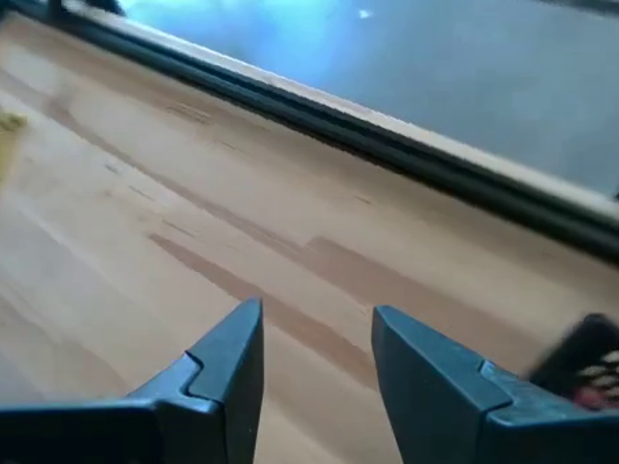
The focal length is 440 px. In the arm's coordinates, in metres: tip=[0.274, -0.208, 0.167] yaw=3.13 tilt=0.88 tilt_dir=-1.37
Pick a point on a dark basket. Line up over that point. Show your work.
Dark basket: at (600, 365)
Where the gripper would land: (378, 413)
Gap right in the picture ≈ 0.113 m
Gap up in the picture ≈ 0.015 m
Picture right, in the arm's axes = (cos(yaw), sin(yaw)) = (cos(3.13), sin(3.13)) = (-1.000, 0.012)
Picture up, in the arm's axes = (-sin(yaw), cos(yaw)) = (-0.012, -1.000)
Move = gap right × picture right + gap up × picture up = 0.113 × (-1.000, 0.012) + 0.015 × (-0.012, -1.000) = (-0.113, -0.014) m
Goal = tip + move = (0.274, -0.208) + (-0.113, -0.014) = (0.161, -0.222) m
Distance to move = √((-0.113)² + (-0.014)²) = 0.114 m
Lined up before moving (within 0.02 m)? 0.114 ≥ 0.02, so no
